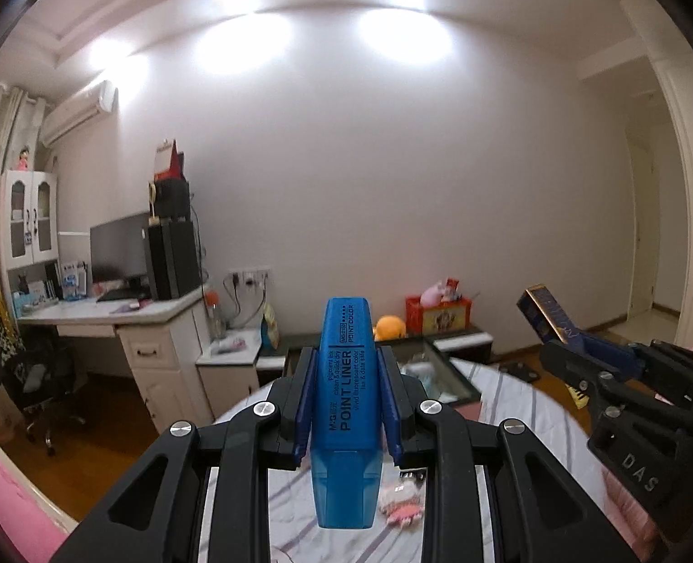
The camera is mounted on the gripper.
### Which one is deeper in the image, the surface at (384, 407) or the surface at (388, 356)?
surface at (388, 356)

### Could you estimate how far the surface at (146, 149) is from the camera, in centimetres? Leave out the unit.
126.6

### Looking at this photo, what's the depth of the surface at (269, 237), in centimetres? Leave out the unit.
144.8

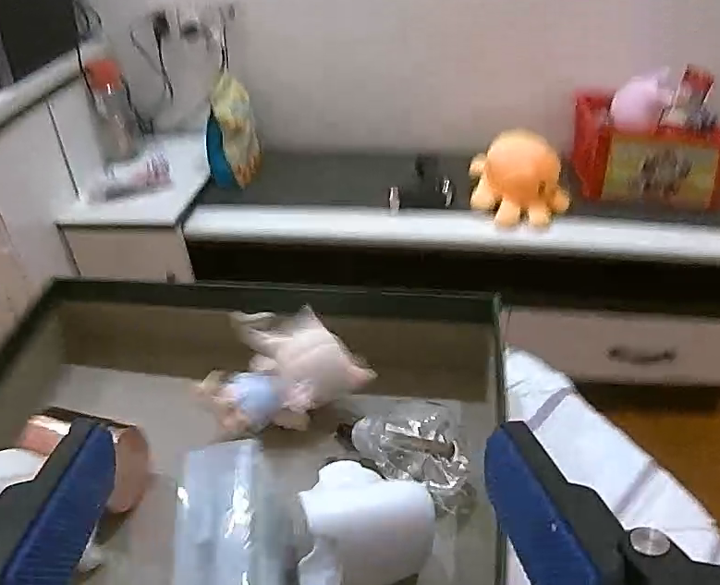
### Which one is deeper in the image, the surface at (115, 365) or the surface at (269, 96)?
surface at (269, 96)

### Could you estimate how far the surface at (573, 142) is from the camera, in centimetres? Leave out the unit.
122.4

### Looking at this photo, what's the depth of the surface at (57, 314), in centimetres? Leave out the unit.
33.5

